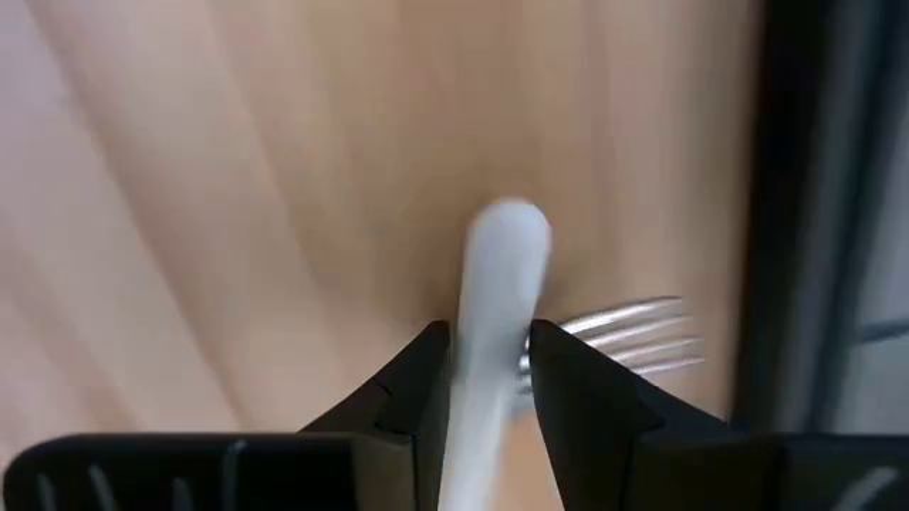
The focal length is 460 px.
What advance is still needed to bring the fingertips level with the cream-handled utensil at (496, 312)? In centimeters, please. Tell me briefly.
The axial distance from the jaws to the cream-handled utensil at (496, 312) is 0.5 cm.
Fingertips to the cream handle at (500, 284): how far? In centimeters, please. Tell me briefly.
The gap between the jaw tips and the cream handle at (500, 284) is about 1.2 cm.
